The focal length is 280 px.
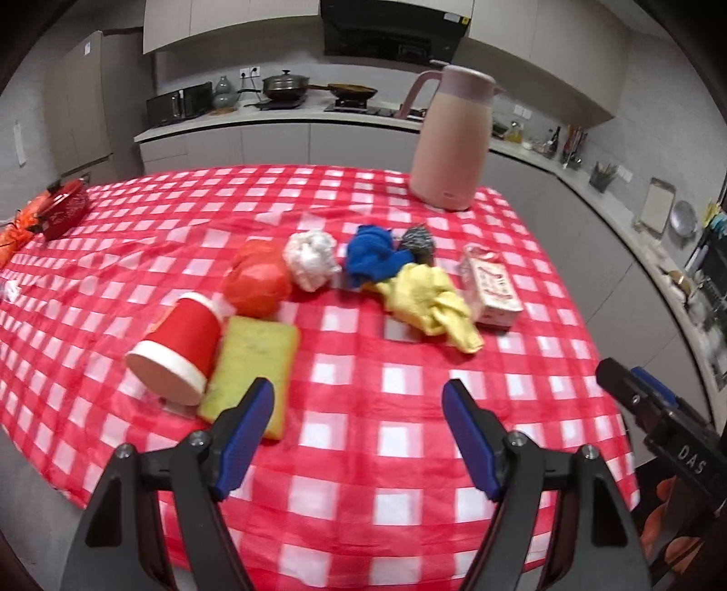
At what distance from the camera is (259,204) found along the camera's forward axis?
16.58 inches

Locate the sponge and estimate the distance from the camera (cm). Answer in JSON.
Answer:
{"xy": [252, 364], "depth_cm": 21.1}

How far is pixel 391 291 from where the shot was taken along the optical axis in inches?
10.88

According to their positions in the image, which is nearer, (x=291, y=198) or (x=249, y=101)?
(x=291, y=198)

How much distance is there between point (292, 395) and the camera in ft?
0.717

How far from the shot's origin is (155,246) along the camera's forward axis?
1.046 ft

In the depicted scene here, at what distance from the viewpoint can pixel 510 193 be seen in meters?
1.585

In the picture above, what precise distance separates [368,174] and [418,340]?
1.357 feet

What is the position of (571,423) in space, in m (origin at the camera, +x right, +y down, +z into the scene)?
(0.230, 0.120, 0.208)

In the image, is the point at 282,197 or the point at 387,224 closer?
the point at 387,224

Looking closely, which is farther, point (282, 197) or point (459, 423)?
point (282, 197)

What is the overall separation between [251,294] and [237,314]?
0.155 feet

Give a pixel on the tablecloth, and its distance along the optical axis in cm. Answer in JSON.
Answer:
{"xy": [409, 455], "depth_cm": 19.3}

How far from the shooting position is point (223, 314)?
0.266 meters

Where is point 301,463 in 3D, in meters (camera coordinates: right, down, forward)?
(-0.040, 0.114, 0.181)

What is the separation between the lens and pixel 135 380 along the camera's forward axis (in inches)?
7.92

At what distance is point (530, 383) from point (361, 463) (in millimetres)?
190

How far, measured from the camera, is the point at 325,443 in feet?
0.638

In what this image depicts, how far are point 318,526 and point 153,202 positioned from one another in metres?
0.603
